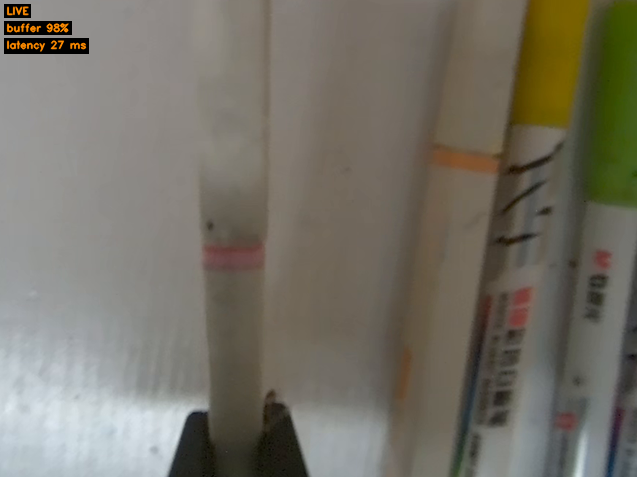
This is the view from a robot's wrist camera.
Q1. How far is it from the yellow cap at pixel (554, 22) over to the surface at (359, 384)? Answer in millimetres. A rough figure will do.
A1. Around 87 mm

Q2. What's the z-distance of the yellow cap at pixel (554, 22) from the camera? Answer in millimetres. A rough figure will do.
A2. Around 107 mm

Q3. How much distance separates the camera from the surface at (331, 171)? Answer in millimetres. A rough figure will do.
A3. Around 114 mm

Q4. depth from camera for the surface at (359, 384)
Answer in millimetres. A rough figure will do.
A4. Around 128 mm

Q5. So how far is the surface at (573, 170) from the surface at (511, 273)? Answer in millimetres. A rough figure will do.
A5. Around 28 mm

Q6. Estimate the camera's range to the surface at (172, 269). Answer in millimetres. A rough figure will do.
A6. Around 111 mm

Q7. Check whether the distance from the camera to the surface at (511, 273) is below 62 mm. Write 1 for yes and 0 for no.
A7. 0

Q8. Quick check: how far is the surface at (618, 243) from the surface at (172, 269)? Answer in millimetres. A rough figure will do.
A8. Around 98 mm

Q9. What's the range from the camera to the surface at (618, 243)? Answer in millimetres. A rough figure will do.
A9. Around 121 mm

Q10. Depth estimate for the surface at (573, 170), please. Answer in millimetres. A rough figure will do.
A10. Around 126 mm

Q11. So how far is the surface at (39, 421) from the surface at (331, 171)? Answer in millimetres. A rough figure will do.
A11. Around 88 mm

